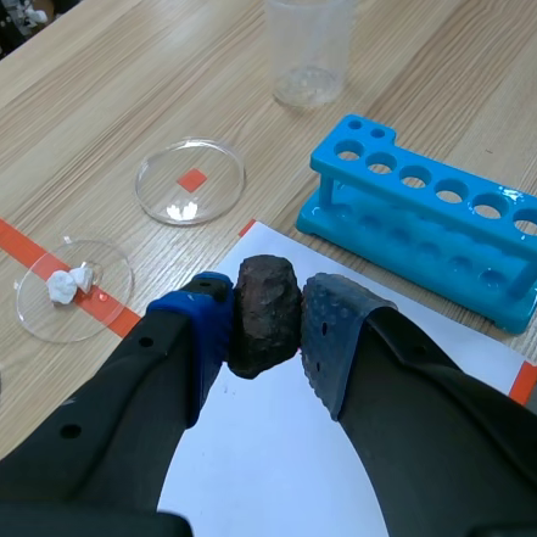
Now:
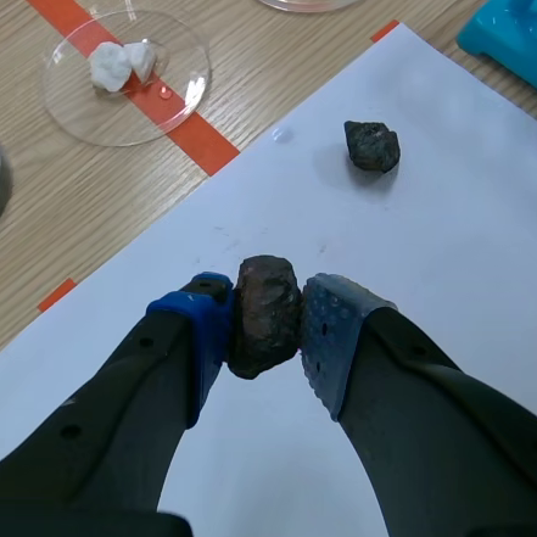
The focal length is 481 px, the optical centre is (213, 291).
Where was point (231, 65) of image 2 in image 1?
[147, 269]
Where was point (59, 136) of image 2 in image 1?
[31, 341]
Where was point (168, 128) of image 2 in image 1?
[108, 322]
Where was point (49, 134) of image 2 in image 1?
[24, 341]
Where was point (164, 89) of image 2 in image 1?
[102, 295]
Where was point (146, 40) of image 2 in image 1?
[85, 263]
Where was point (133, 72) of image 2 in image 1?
[78, 288]
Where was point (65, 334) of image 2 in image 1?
hidden
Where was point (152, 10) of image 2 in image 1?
[87, 239]
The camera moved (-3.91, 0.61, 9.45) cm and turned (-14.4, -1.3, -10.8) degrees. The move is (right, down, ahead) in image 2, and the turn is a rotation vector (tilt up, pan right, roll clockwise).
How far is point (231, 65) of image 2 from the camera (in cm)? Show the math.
Match in image 1: (147, 269)
Lens distortion: small
Without the rotation = (147, 269) rotated by (14.4, 1.3, 10.8) degrees = (172, 133)
Shift in y = 133 - 65 = 68 px
Pixels from centre = 133 - 291 = -158 px
Depth = (focal length × move down - pixels from centre × move ahead) / shift = (481 × 0.61 - (-158) × 9.45) / 68 = (293.41 - (-1493.1)) / 68 = 1786.51 / 68 = 26.3 cm
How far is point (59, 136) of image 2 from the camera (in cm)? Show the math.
Match in image 1: (31, 341)
Lens distortion: small
Without the rotation = (31, 341) rotated by (14.4, 1.3, 10.8) degrees = (46, 186)
Shift in y = 186 - 136 = 50 px
Pixels from centre = 186 - 291 = -105 px
Depth = (focal length × move down - pixels from centre × move ahead) / shift = (481 × 0.61 - (-105) × 9.45) / 50 = (293.41 - (-992.25)) / 50 = 1285.66 / 50 = 25.7 cm
